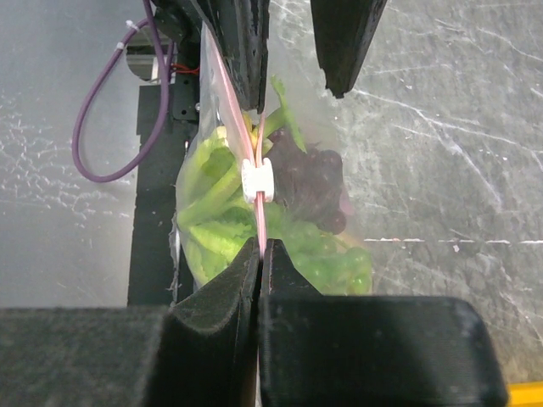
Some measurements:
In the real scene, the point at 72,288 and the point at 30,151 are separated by 7.0 in, point to point.
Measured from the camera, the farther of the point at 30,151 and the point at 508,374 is the point at 30,151.
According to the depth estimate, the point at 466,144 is 17.3 in from the camera.
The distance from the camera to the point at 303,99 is 18.1 in.
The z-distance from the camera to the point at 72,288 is 16.5 in.
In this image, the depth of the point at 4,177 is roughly 17.7 in.
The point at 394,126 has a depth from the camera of 17.6 in.
